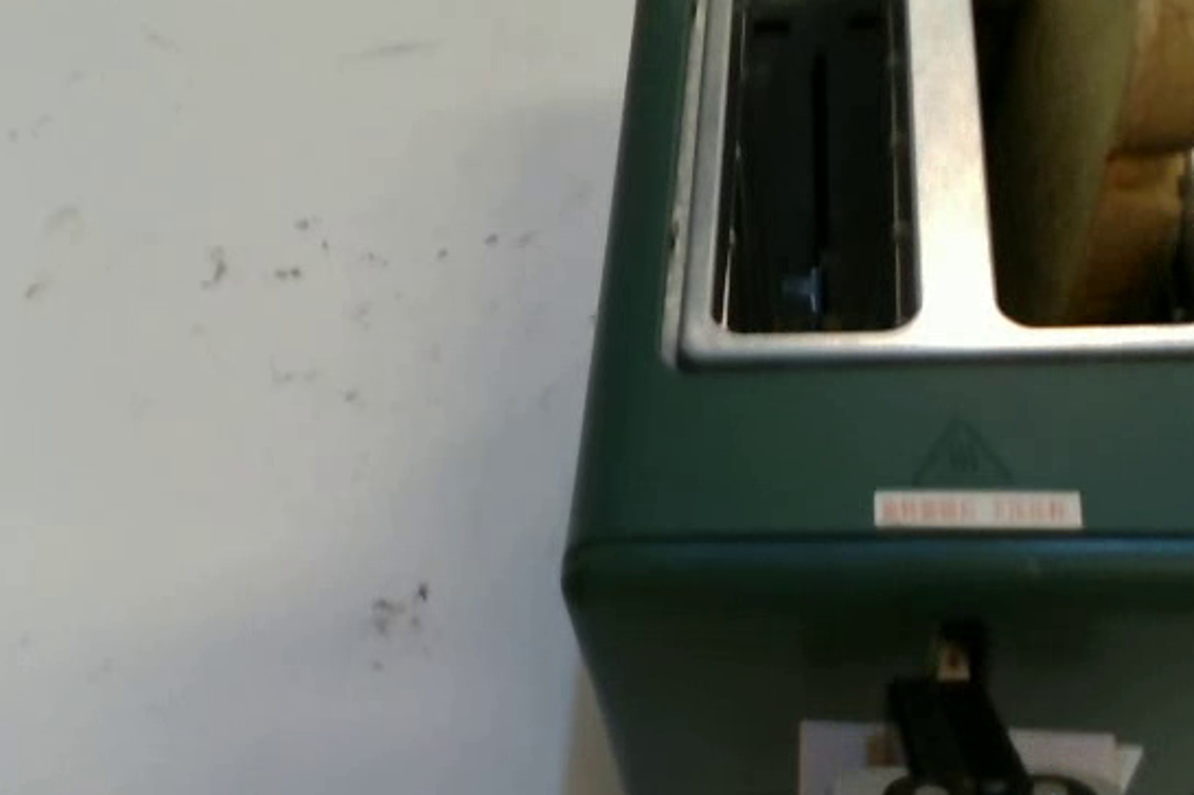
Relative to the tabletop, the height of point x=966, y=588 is 0.154m.
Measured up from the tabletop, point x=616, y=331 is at 0.156m.
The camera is 0.327m above the tabletop.
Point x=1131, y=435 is 0.158m above the tabletop.
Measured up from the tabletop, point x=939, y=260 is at 0.158m.
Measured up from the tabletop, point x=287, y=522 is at 0.000m.
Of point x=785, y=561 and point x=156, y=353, point x=785, y=561 is higher.
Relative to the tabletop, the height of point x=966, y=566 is 0.156m.
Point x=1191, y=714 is 0.115m above the tabletop.
